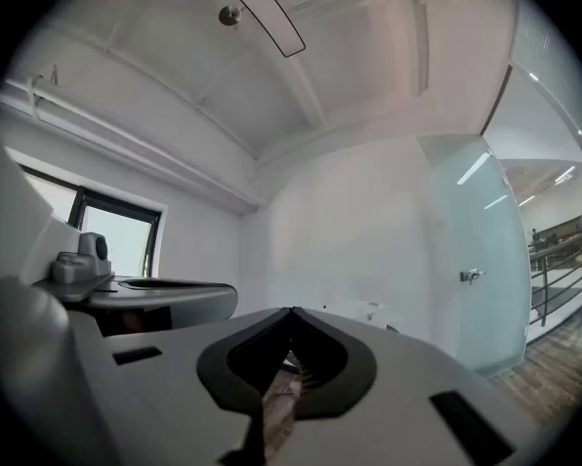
Q: Can you tell how far the white basket seen at (373,312) is from the camera? In m, please. Return JSON.
A: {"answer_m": 0.68}
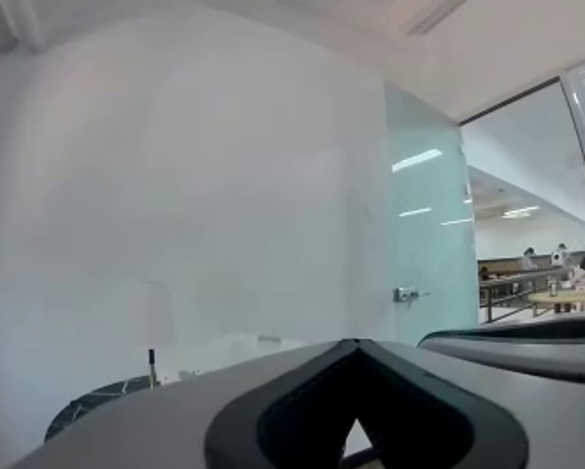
Q: Can you tell how far pixel (132,93) is from the camera? In m, please. Return JSON.
A: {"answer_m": 1.07}
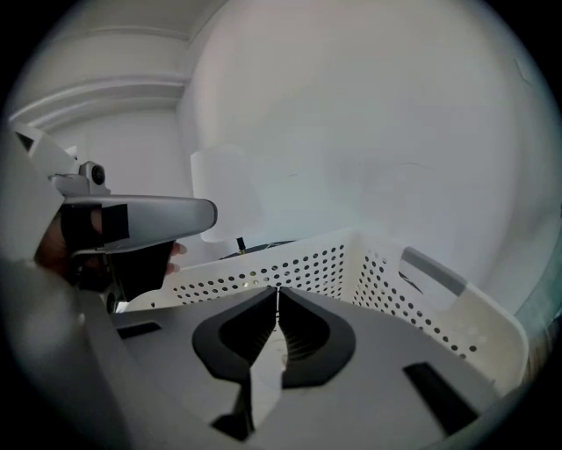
Q: Can you tell how far pixel (380,228) is from the camera? In m, please. Return JSON.
A: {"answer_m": 0.41}
